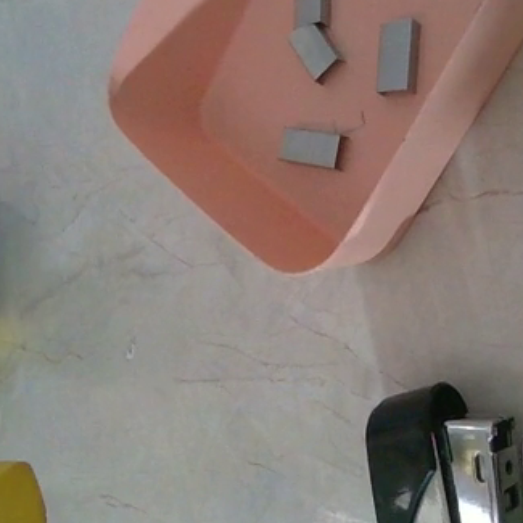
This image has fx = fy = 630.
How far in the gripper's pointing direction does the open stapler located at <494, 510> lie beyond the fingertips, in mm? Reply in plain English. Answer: Looking down the gripper's axis, the fingertips are behind the open stapler located at <494, 510> by 55 mm.
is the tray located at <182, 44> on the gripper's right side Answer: no
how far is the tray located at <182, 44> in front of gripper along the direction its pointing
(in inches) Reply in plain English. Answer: Depth-wise, along the approach, the tray located at <182, 44> lies in front of the fingers by 7.8 in.
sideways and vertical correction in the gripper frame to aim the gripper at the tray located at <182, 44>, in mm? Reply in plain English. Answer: To line the gripper up with the tray located at <182, 44> in its own frame, it should move 67 mm to the left and 36 mm up.
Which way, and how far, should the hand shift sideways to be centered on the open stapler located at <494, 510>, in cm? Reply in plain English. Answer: For the fingers to line up with the open stapler located at <494, 510>, the hand should shift 3.9 cm to the right.
